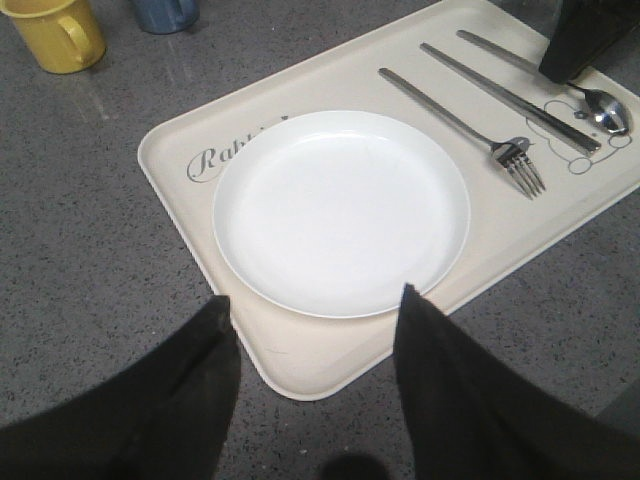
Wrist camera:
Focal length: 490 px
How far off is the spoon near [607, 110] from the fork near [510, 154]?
around 10.6 cm
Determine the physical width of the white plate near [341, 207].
around 18.2 cm
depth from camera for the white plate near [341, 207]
around 37.0 cm
